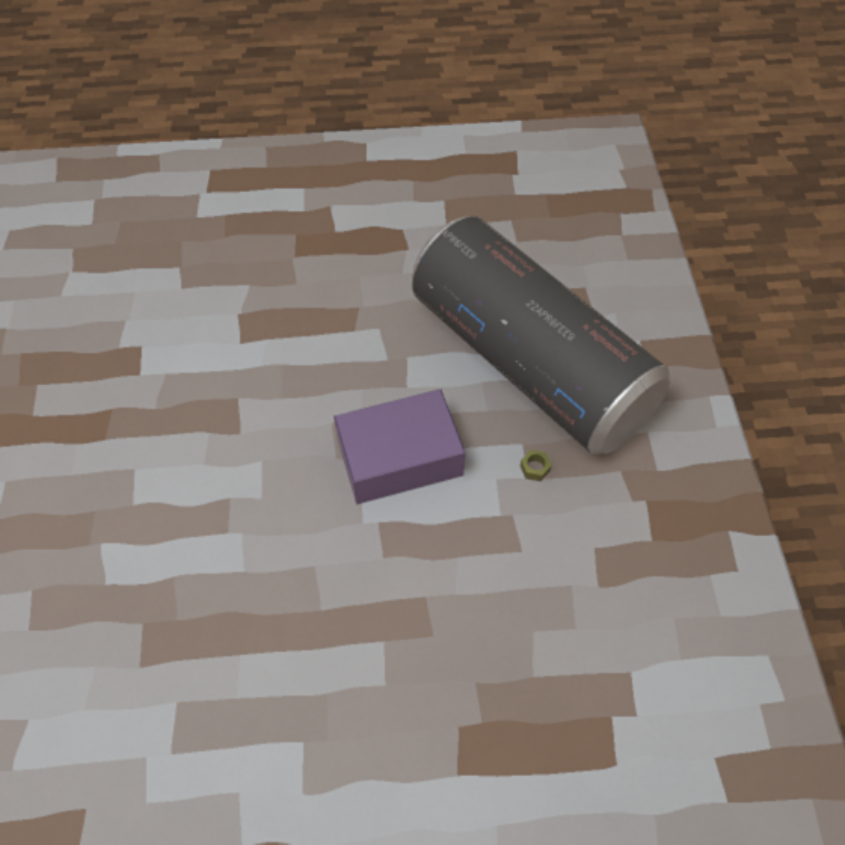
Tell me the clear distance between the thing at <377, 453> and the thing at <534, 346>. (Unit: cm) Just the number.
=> 3.0
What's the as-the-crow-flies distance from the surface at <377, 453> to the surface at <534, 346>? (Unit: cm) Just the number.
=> 8.8
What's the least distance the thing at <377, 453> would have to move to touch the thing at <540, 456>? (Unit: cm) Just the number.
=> 2.8
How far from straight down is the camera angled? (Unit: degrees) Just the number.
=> 32
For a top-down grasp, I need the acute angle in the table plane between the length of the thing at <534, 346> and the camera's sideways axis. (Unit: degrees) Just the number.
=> 49
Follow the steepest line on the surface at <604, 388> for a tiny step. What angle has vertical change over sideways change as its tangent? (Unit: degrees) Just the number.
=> 31
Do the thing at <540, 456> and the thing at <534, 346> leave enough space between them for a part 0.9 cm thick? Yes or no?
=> Yes.
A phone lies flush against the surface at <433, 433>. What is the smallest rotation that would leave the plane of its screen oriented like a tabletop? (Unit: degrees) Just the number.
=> 0
